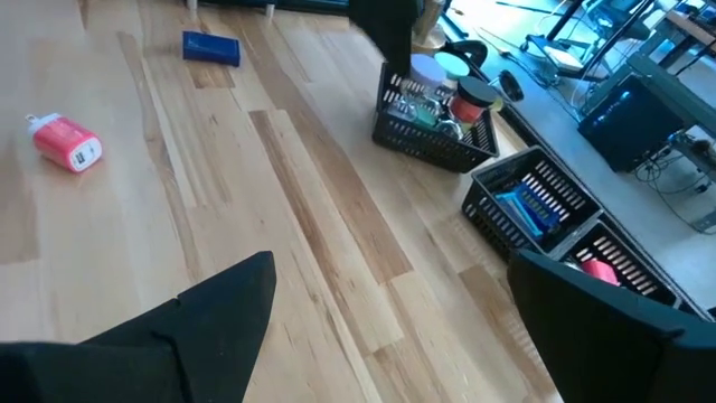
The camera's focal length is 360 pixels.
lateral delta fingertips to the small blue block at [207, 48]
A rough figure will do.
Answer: 8 inches left
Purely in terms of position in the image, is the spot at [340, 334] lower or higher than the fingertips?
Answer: lower
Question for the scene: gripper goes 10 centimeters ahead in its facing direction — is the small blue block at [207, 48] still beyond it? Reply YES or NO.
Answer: YES
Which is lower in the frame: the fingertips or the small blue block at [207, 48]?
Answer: the fingertips
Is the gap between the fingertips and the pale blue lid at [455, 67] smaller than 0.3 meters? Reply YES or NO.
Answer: NO
